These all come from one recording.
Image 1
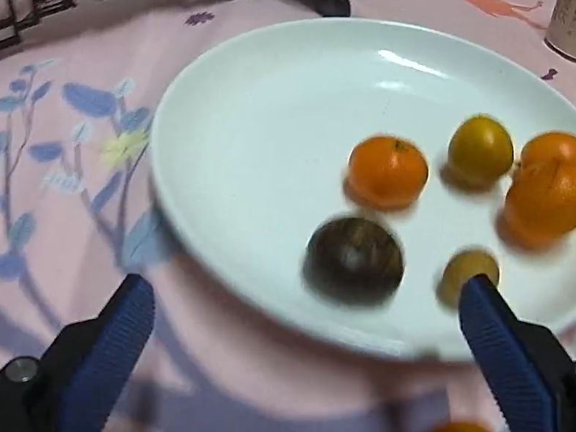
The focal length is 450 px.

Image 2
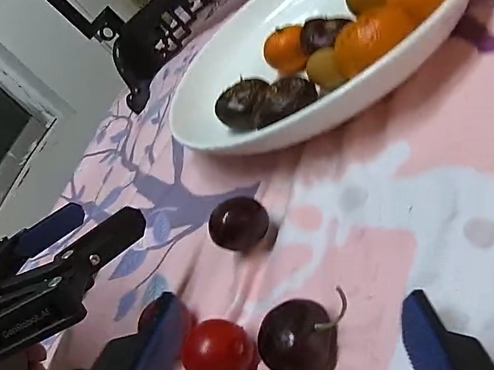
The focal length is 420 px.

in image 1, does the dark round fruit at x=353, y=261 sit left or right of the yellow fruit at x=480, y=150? left
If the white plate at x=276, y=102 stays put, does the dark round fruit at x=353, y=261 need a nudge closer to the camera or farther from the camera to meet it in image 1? farther
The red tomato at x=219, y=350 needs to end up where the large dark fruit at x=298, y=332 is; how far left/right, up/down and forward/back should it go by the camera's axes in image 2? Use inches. right: 1.3 inches, up: 0.6 inches, back: 0.6 inches
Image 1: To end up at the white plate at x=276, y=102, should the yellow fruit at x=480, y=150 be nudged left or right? left
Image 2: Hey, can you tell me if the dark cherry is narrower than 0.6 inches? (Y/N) N
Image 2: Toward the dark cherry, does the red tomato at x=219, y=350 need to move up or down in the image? up
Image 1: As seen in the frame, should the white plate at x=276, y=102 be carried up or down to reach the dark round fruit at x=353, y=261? down
